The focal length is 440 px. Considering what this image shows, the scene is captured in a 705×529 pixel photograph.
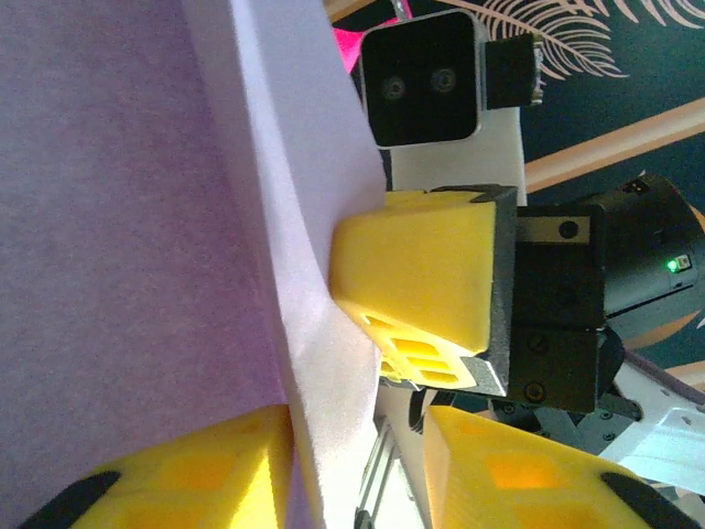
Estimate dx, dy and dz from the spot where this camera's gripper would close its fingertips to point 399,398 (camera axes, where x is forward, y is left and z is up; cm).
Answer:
(63.8, -8.1, -18.6)

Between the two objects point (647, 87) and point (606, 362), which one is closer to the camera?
point (606, 362)

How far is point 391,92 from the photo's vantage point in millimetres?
159

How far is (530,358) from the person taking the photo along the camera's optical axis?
0.456 ft

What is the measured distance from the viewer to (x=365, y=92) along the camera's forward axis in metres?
0.162

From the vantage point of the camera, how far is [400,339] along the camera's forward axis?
0.102m

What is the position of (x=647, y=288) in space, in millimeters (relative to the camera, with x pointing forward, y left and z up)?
(197, -136, -10)

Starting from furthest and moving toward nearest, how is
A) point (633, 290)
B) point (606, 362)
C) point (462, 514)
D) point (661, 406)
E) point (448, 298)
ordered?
point (661, 406) > point (606, 362) > point (633, 290) > point (448, 298) > point (462, 514)

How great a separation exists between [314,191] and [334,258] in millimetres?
14

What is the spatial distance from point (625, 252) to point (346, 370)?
0.162 meters

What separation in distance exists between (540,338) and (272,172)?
108 mm

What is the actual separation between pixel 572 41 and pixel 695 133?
0.205 m

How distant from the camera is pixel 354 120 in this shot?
0.089 m

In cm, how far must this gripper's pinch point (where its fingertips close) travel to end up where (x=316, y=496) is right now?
1.6

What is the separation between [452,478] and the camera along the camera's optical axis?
6.7cm

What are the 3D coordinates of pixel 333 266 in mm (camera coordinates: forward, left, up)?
(85, 3, 0)

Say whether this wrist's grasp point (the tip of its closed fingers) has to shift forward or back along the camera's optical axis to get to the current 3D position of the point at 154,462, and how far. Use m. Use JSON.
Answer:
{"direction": "back", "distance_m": 0.027}

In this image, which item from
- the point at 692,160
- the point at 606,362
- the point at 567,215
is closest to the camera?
the point at 567,215

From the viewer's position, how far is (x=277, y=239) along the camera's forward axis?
0.226 feet

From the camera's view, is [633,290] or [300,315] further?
[633,290]

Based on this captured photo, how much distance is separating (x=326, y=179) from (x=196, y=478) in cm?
5.5

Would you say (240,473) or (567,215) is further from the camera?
(567,215)

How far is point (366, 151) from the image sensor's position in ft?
0.309

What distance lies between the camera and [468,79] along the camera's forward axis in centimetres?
14.9

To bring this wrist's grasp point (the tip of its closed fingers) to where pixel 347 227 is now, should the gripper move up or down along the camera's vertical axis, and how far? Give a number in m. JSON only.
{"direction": "up", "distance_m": 0.042}

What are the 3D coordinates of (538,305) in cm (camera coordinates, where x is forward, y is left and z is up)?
(14.3, -6.2, -1.3)
